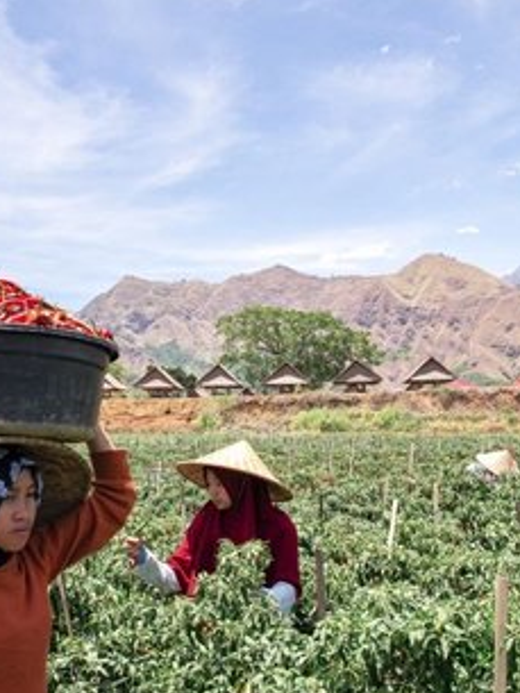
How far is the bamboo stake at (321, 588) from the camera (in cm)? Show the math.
Edge pixels: (320, 548), (320, 620)
Real size ≈ 38.4 cm
Size in the image = 620 - 548 = 72 px
Focal length ≈ 790 px
Distance = focal length · real size / size in the image = 790 · 38.4 / 72 = 421.3 cm
